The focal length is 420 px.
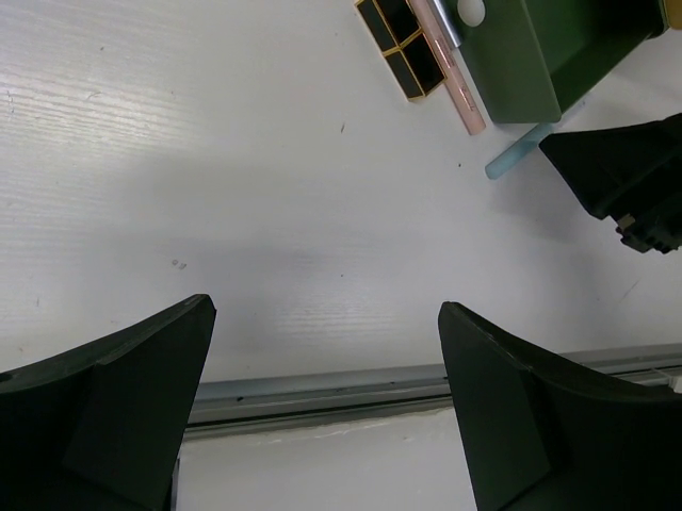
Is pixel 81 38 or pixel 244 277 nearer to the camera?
pixel 81 38

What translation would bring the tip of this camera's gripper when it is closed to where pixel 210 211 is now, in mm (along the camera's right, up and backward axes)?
(-76, 47, -114)

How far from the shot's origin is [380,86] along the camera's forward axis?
293 mm

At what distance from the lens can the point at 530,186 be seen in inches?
14.65

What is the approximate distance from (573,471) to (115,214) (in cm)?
25.1

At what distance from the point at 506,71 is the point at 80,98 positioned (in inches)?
10.62

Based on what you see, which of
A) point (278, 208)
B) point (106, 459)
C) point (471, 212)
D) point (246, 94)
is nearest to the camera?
point (106, 459)

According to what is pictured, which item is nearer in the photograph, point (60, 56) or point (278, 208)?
point (60, 56)

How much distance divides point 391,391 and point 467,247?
0.140m

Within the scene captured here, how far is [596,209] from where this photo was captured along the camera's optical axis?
0.259 m

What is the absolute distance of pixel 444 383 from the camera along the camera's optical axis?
1.269 ft

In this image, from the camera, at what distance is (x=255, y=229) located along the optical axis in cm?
27.8

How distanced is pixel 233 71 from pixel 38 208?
13.4cm

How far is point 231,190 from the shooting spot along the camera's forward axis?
0.873 feet

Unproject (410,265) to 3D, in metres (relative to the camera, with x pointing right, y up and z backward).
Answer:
(0.056, -0.005, -0.336)

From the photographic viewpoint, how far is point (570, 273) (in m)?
0.420

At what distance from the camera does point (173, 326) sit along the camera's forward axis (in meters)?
0.116

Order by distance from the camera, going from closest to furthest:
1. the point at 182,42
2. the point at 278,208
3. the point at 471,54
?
the point at 182,42, the point at 278,208, the point at 471,54

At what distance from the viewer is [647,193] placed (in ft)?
0.824

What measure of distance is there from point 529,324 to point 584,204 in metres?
0.176

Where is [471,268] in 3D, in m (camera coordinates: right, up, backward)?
(0.114, -0.008, -0.364)

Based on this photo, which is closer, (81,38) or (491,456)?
(491,456)

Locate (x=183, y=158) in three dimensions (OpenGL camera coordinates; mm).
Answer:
(-94, 61, -250)

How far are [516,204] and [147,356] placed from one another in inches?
13.56

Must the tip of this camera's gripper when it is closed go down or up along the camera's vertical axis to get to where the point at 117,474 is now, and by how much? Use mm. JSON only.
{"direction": "down", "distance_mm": 29}

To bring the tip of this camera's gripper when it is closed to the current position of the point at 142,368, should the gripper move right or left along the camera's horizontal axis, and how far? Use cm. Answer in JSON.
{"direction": "left", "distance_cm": 4.1}

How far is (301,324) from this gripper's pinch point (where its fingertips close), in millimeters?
162
